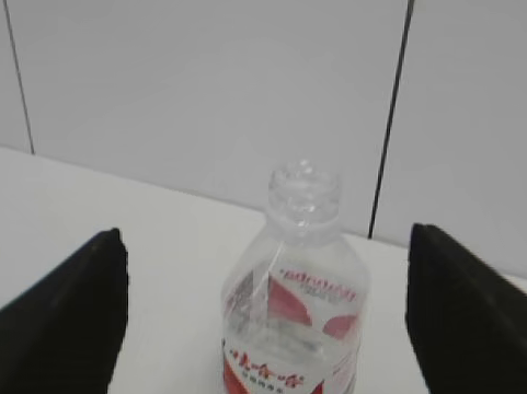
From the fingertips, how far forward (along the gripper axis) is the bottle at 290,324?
About 2.9 inches, forward only.
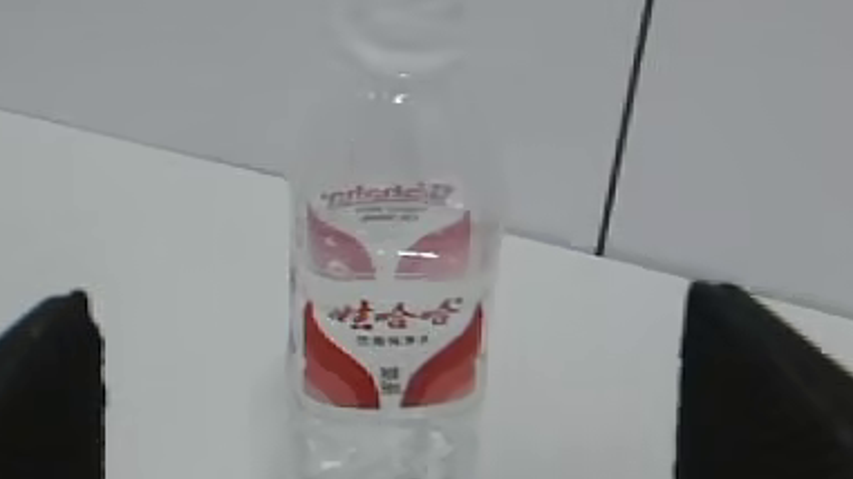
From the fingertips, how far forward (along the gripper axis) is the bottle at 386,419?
About 6.1 inches, forward only.
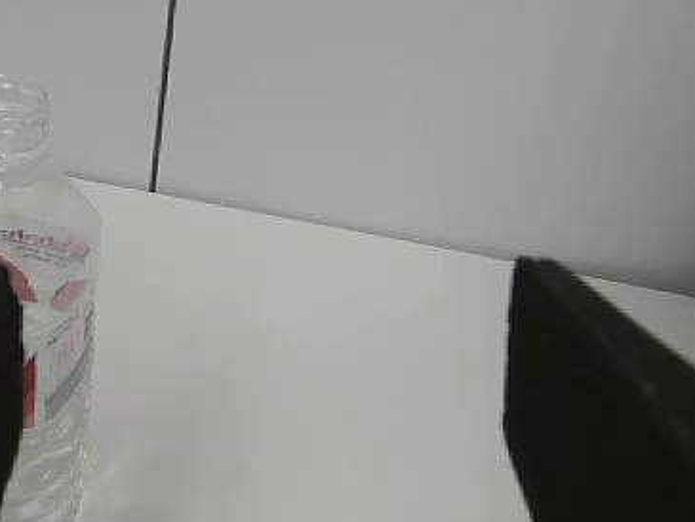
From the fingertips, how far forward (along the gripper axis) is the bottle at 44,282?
About 6.4 inches, forward only.
